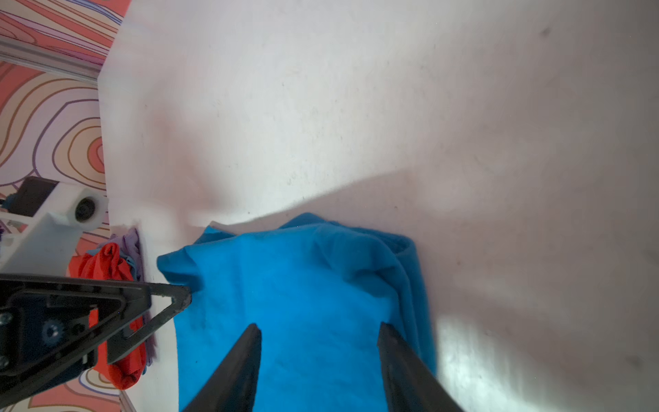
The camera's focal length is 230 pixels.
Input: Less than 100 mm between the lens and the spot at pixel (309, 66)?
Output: nope
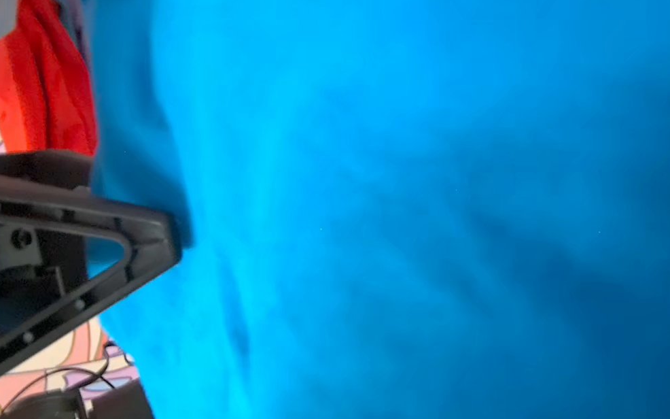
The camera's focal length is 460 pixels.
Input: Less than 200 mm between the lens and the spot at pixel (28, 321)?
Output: yep
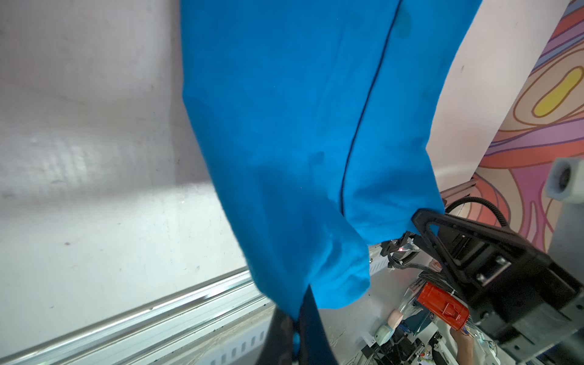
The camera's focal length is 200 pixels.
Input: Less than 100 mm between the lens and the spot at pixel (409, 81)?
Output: nope
